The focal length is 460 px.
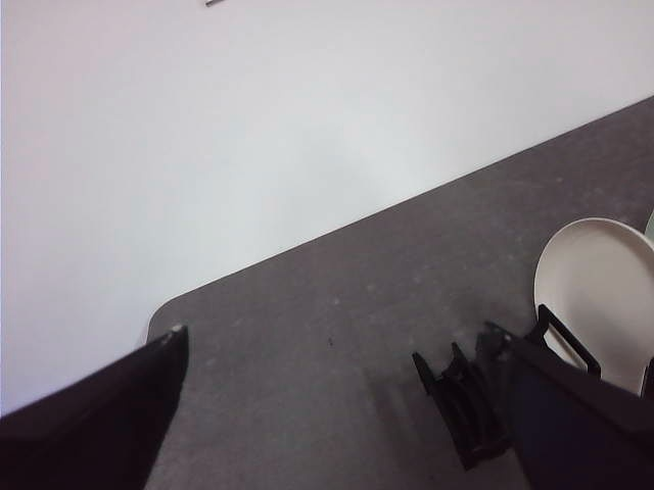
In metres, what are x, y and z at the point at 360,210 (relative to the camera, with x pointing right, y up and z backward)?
(0.052, 0.071, -0.939)

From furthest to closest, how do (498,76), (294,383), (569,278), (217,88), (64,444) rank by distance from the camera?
1. (498,76)
2. (217,88)
3. (294,383)
4. (569,278)
5. (64,444)

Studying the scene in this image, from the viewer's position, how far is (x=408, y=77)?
2.637ft

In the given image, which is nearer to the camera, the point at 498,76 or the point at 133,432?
the point at 133,432

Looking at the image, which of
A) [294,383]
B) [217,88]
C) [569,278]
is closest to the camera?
[569,278]

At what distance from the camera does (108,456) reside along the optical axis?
7.0cm

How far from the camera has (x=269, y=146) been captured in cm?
82.0

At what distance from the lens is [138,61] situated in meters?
0.706

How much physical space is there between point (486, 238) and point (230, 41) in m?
0.522

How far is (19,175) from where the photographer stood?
2.487ft

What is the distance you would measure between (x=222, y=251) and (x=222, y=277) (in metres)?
0.064

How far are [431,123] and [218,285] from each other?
20.62 inches

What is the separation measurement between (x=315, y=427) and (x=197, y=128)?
1.668 ft

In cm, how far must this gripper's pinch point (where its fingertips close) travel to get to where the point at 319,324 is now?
64.4

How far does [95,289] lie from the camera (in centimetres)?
90.3

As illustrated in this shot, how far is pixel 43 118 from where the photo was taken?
0.722 metres

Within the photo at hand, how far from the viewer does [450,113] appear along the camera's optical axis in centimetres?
86.1

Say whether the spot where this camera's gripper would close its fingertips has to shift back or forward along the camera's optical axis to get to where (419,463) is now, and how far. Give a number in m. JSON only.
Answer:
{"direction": "forward", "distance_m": 0.420}

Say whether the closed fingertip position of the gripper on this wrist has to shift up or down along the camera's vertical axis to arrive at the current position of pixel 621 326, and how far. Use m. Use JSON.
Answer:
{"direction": "down", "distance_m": 0.061}

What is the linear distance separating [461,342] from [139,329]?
67.4 centimetres

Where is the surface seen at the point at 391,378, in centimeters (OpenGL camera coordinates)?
(8.0, -18.6, -65.0)

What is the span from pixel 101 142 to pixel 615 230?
74.1 centimetres

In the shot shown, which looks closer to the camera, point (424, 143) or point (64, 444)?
point (64, 444)

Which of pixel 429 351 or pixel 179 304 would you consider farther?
pixel 179 304

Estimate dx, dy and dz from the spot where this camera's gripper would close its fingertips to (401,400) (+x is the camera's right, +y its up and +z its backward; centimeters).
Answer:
(8.9, -18.1, -48.8)

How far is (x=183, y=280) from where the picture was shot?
3.081 ft

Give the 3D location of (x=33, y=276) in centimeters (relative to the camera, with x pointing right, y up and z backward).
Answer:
(-55.5, -5.6, -85.8)
